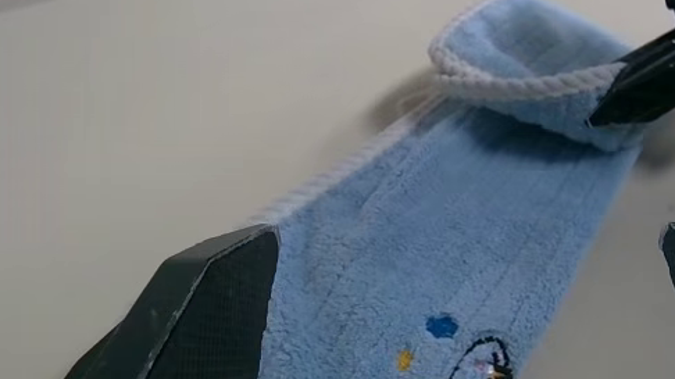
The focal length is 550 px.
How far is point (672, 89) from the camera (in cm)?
25.4
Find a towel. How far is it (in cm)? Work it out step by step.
Pixel: (431, 256)
Edges: (272, 205), (535, 342)
Apparent size = sqrt((535 - 272)**2 + (342 - 205)**2) = 297 px
Real size ~ 11.7 cm
Distance from the camera = focal length * real size / apparent size = 550 * 11.7 / 297 = 21.7 cm
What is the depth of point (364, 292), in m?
0.188
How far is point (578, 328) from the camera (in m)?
0.194
